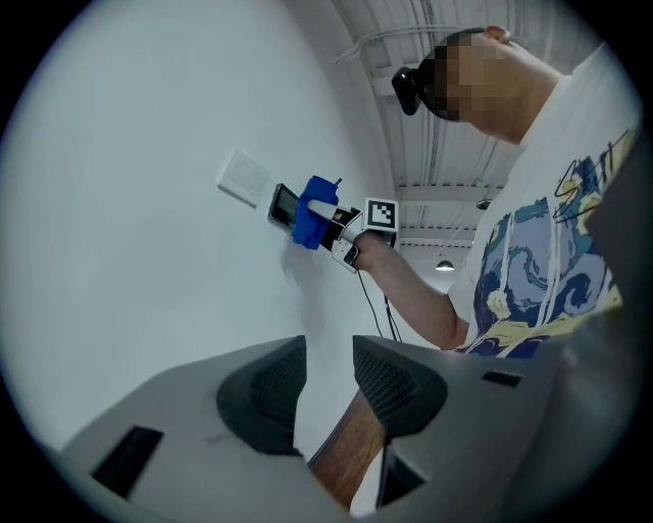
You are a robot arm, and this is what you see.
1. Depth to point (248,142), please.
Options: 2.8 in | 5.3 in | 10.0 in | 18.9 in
10.0 in
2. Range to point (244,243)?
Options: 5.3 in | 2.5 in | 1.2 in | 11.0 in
11.0 in
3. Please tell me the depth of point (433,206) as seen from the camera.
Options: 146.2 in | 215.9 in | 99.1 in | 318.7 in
99.1 in
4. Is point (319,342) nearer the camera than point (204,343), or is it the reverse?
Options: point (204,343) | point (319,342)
point (204,343)
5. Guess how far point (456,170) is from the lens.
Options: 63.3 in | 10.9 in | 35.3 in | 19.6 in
63.3 in
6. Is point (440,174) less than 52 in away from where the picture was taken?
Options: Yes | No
No
